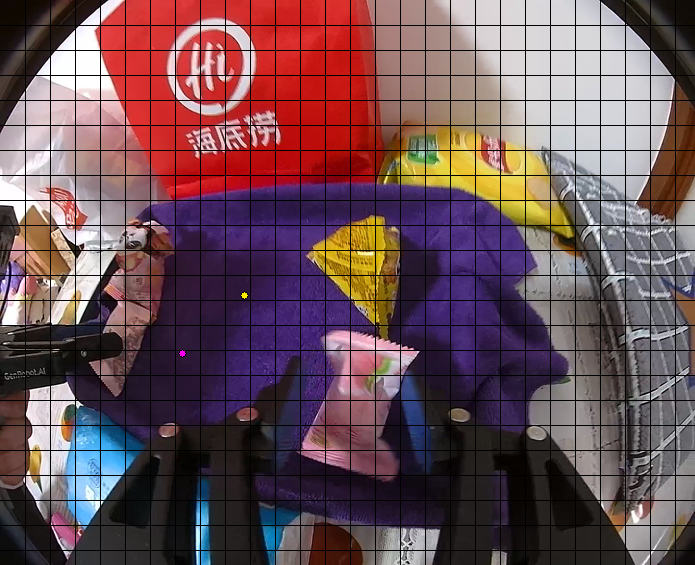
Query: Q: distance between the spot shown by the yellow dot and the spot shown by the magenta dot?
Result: 6.4 cm
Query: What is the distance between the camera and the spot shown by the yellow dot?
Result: 18.5 cm
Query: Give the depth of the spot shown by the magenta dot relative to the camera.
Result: 16.4 cm
